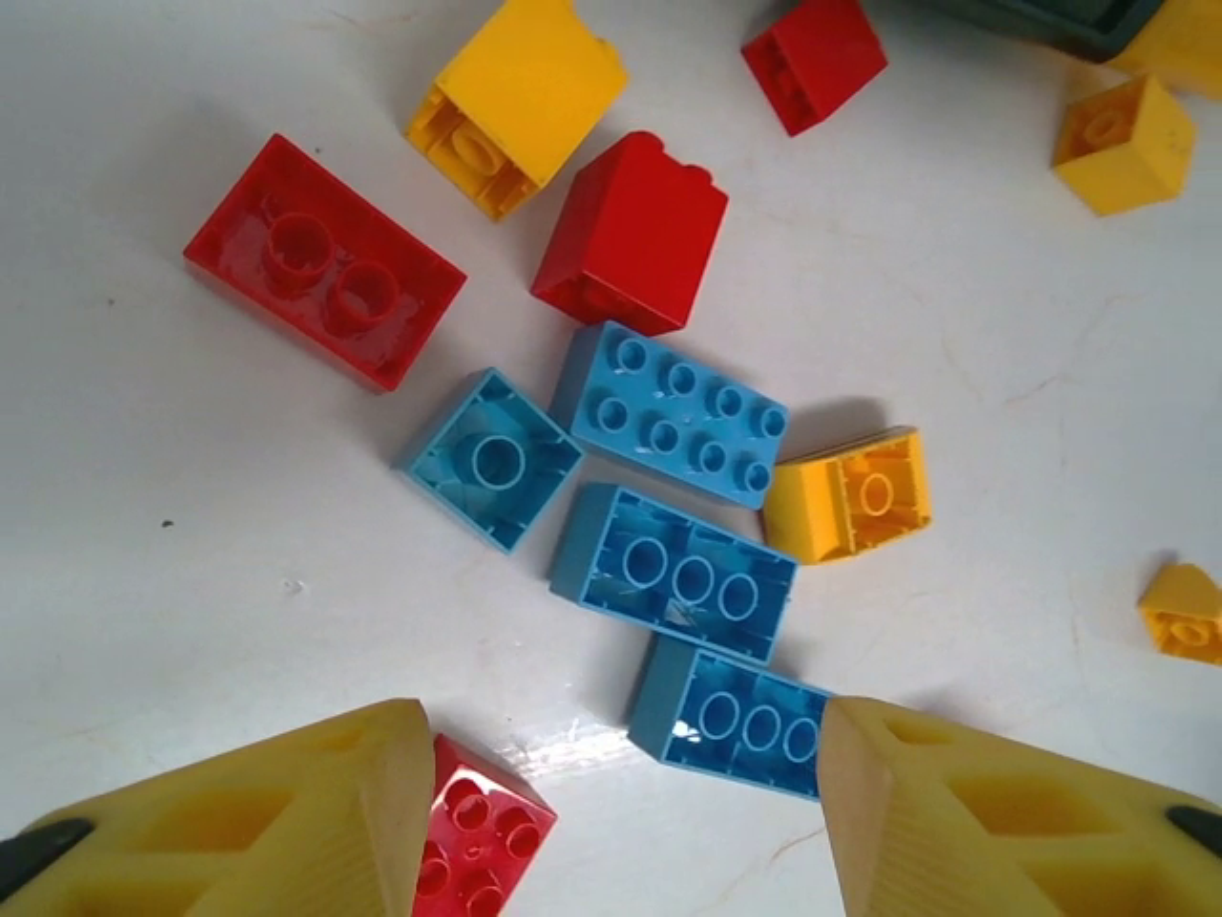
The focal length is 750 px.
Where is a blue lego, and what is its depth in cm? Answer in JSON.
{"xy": [638, 402], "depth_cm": 19.5}
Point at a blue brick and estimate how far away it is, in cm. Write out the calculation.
Location: (638, 562)
Endpoints: (563, 532), (782, 610)
Span in pixels = √((782 - 563)² + (610 - 532)²) = 232 px
Physical span ≈ 6.7 cm
Depth = focal length · physical span / span in pixels = 750 · 6.7 / 232 = 21.7 cm
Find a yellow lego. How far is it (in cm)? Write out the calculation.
Location: (510, 106)
Endpoints: (463, 48), (573, 148)
Span in pixels = √((573 - 463)² + (148 - 48)²) = 149 px
Physical span ≈ 3.1 cm
Depth = focal length · physical span / span in pixels = 750 · 3.1 / 149 = 15.6 cm
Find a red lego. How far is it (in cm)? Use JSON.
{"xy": [291, 239], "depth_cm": 15.8}
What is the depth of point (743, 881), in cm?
23.8
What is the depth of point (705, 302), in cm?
22.8
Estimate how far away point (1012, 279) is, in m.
0.296
